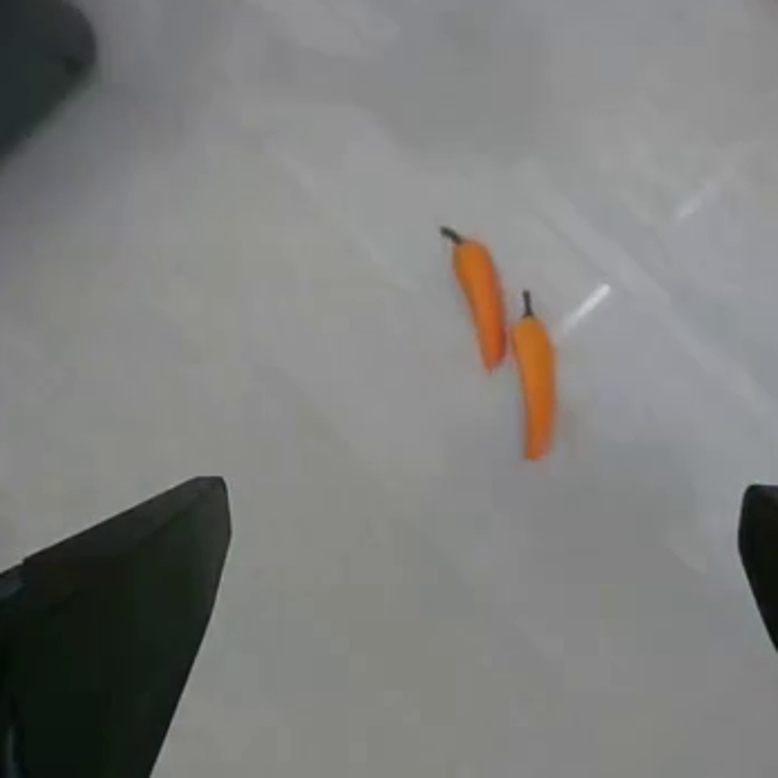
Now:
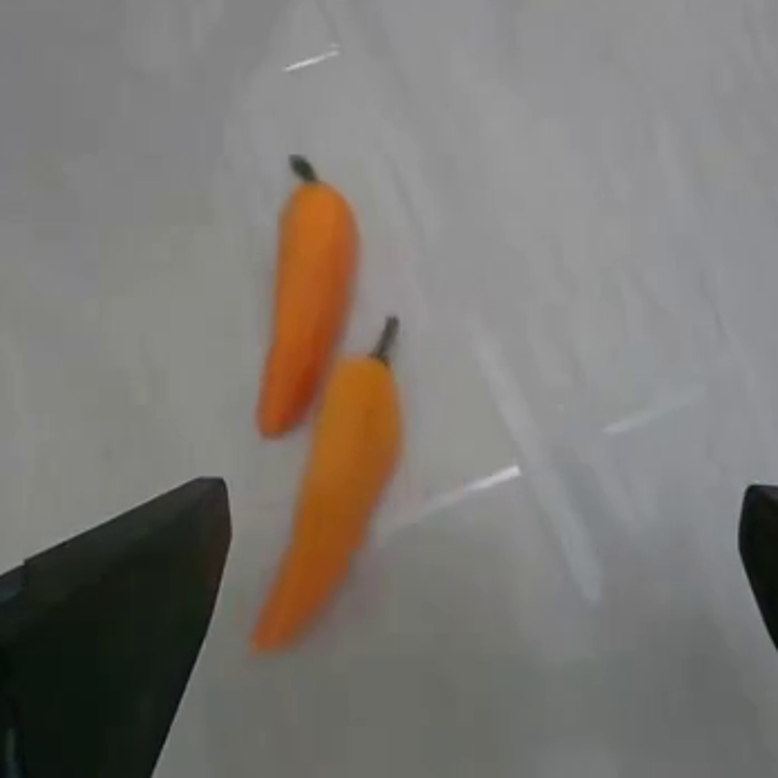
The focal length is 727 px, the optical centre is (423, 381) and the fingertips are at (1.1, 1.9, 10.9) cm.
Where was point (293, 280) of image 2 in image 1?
[474, 292]
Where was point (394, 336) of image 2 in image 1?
[530, 301]
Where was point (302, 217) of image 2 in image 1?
[466, 263]
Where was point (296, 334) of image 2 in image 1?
[488, 320]
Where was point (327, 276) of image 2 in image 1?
[488, 286]
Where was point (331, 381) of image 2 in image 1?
[514, 336]
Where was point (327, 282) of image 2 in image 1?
[489, 289]
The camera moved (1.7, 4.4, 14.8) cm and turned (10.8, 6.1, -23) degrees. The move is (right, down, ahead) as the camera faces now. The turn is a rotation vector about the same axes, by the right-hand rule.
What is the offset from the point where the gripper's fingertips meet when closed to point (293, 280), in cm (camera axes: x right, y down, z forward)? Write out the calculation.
In image 1: (474, 292)
Lens distortion: small
With the camera's turn undone = (474, 292) rotated by (-10.8, -6.1, 23) degrees = (402, 438)
Parallax in y = 438 - 280 = 158 px
Pixels from centre = 438 - 381 = 57 px
Depth = (focal length * move down - pixels from centre * move ahead) / parallax = (727 * 4.4 - 57 * 14.8) / 158 = (3198.8 - 843.6) / 158 = 2355.2 / 158 = 14.9 cm
Right of the camera = (x - centre x) * depth / focal length = (293 - 423) * 14.9 / 727 = -2.7 cm
Down from the camera = (y - centre y) * depth / focal length = (280 - 381) * 14.9 / 727 = -2.1 cm
Offset = (right, down, depth) - fingertips = (-2.7, -2.1, 14.9) - (1.1, 1.9, 10.9) = (-3.8, -4.0, 4.0) cm
Between the fingers? no
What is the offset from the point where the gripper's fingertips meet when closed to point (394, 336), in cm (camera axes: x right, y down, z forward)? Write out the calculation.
In image 1: (530, 301)
Lens distortion: small
With the camera's turn undone = (530, 301) rotated by (-10.8, -6.1, 23) degrees = (449, 468)
Parallax in y = 468 - 336 = 132 px
Pixels from centre = 468 - 381 = 87 px
Depth = (focal length * move down - pixels from centre * move ahead) / parallax = (727 * 4.4 - 87 * 14.8) / 132 = (3198.8 - 1287.6) / 132 = 1911.2 / 132 = 14.5 cm
Right of the camera = (x - centre x) * depth / focal length = (394 - 423) * 14.5 / 727 = -0.6 cm
Down from the camera = (y - centre y) * depth / focal length = (336 - 381) * 14.5 / 727 = -0.9 cm
Offset = (right, down, depth) - fingertips = (-0.6, -0.9, 14.5) - (1.1, 1.9, 10.9) = (-1.7, -2.8, 3.6) cm
Between the fingers? no
